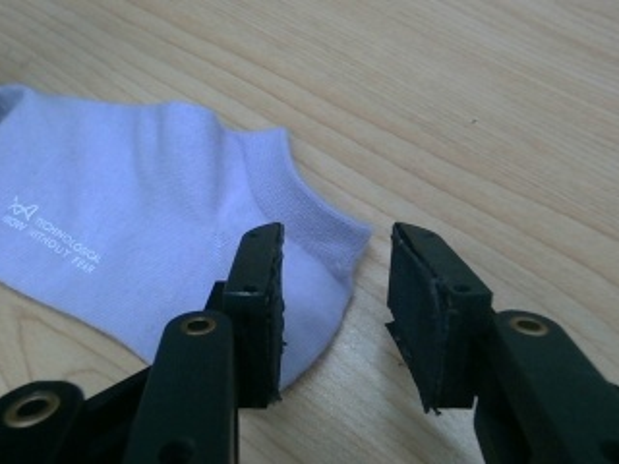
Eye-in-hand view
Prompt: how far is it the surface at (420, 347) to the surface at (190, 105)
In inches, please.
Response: around 4.4 inches

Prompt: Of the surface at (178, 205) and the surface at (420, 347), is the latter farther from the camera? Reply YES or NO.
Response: NO

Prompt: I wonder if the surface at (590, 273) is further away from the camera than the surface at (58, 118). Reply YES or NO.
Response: NO

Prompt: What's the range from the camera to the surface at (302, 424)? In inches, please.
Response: around 4.4 inches

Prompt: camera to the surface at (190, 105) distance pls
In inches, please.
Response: around 5.8 inches

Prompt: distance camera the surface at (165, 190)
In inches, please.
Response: around 5.5 inches

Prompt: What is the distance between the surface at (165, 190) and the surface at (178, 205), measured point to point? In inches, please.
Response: around 0.3 inches

